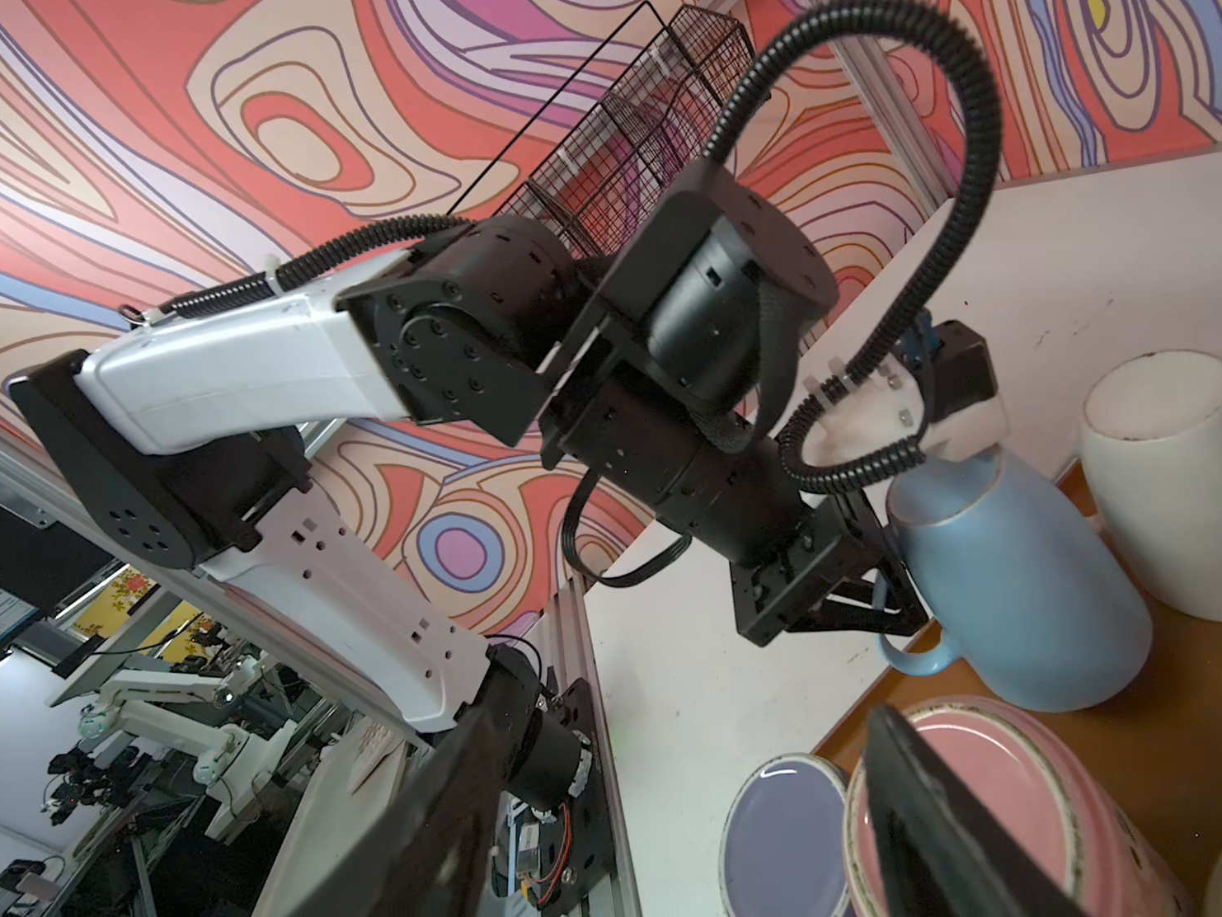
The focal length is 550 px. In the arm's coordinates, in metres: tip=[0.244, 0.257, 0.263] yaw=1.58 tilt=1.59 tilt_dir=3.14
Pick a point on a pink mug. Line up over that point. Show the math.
Pink mug: at (1008, 757)
Where the gripper would land: below the image
Error right in the image ≈ 0.032 m
Error up in the image ≈ 0.052 m
Image right, in the arm's axes = (cos(yaw), sin(yaw)) = (cos(1.58), sin(1.58)) = (-0.009, 1.000)
Image up, in the arm's axes = (-sin(yaw), cos(yaw)) = (-1.000, -0.009)
Move = error right × image right + error up × image up = 0.032 × (-0.009, 1.000) + 0.052 × (-1.000, -0.009) = (-0.052, 0.032) m
Goal = tip + move = (0.244, 0.257) + (-0.052, 0.032) = (0.192, 0.289) m
Distance to move = √((-0.052)² + 0.032²) = 0.061 m
Lined up before moving (within 0.02 m)? 0.061 ≥ 0.02, so no
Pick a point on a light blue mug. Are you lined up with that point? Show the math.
Light blue mug: at (1035, 602)
Where the gripper would land: below the image
Error right in the image ≈ 0.070 m
Error up in the image ≈ 0.116 m
Image right, in the arm's axes = (cos(yaw), sin(yaw)) = (cos(1.58), sin(1.58)) = (-0.009, 1.000)
Image up, in the arm's axes = (-sin(yaw), cos(yaw)) = (-1.000, -0.009)
Move = error right × image right + error up × image up = 0.070 × (-0.009, 1.000) + 0.116 × (-1.000, -0.009) = (-0.117, 0.069) m
Goal = tip + move = (0.244, 0.257) + (-0.117, 0.069) = (0.127, 0.326) m
Distance to move = √((-0.117)² + 0.069²) = 0.136 m
Lined up (within 0.02 m)? 0.136 ≥ 0.02, so no
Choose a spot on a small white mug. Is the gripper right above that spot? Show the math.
Small white mug: at (1205, 486)
Where the gripper would land: below the image
Error right in the image ≈ 0.146 m
Error up in the image ≈ 0.123 m
Image right, in the arm's axes = (cos(yaw), sin(yaw)) = (cos(1.58), sin(1.58)) = (-0.009, 1.000)
Image up, in the arm's axes = (-sin(yaw), cos(yaw)) = (-1.000, -0.009)
Move = error right × image right + error up × image up = 0.146 × (-0.009, 1.000) + 0.123 × (-1.000, -0.009) = (-0.124, 0.145) m
Goal = tip + move = (0.244, 0.257) + (-0.124, 0.145) = (0.120, 0.402) m
Distance to move = √((-0.124)² + 0.145²) = 0.191 m
Lined up (within 0.02 m)? 0.191 ≥ 0.02, so no
